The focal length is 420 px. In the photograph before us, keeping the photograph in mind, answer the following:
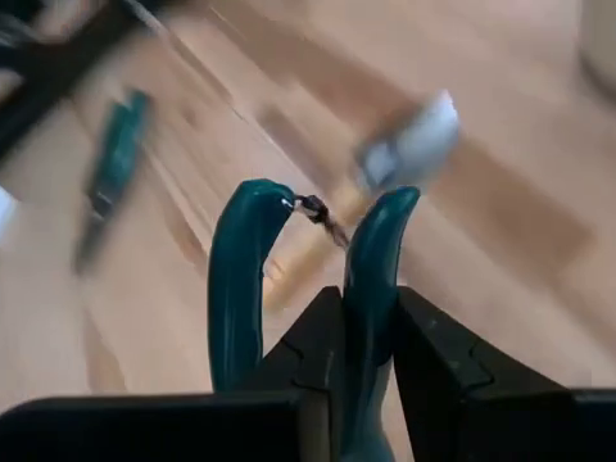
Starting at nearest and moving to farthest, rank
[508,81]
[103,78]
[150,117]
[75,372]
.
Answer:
[508,81], [75,372], [150,117], [103,78]

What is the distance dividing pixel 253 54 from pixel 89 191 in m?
0.191

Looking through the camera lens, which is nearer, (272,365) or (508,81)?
(272,365)

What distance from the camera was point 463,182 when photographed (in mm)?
235

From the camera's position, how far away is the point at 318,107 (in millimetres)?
304

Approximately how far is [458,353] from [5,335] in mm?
406

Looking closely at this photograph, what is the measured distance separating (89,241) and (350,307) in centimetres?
32.4

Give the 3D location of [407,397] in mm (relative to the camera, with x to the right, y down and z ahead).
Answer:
(21, 34, 85)

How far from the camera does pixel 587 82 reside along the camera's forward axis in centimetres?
22.5

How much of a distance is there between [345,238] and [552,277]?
4.47 inches

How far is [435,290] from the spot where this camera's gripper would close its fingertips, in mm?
123

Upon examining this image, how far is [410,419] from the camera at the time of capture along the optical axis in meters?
0.083

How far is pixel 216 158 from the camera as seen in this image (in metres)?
0.330

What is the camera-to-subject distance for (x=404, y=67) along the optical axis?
0.284m

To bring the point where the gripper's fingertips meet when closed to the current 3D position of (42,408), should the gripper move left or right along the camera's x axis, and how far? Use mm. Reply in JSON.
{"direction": "left", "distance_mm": 39}

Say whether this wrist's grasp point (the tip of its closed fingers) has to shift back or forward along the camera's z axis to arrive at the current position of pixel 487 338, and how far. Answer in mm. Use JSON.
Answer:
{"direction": "forward", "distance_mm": 92}

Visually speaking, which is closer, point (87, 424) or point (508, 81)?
point (87, 424)

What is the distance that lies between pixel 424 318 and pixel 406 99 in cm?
22.2

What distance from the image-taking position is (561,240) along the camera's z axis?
20.1cm

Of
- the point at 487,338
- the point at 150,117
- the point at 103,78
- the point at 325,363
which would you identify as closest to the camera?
the point at 325,363

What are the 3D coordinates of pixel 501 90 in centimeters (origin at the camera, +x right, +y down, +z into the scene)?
(11.8, -8.6, 24.6)

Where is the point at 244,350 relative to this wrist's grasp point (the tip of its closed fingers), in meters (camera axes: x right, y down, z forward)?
(-0.032, 0.009, -0.011)

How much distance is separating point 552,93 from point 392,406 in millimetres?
197

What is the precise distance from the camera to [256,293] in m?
0.098

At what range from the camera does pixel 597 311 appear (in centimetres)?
18.4

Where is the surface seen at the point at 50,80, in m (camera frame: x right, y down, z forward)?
(-0.274, -0.161, 0.457)

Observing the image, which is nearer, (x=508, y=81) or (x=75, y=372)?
(x=508, y=81)
